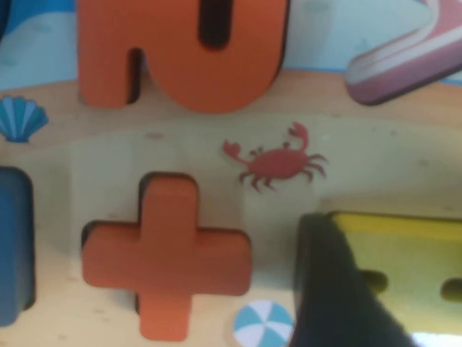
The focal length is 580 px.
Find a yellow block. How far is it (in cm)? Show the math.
Pixel: (422, 264)
Opposite edges: (413, 332), (421, 219)
Apparent span = sqrt((421 - 413)^2 + (332 - 219)^2) = 113 px
True span ≈ 2.4 cm
Distance = focal length * true span / apparent span = 580 * 2.4 / 113 = 12.3 cm
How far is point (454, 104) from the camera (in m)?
0.114
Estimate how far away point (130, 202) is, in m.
0.123
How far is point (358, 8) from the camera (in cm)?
10.9
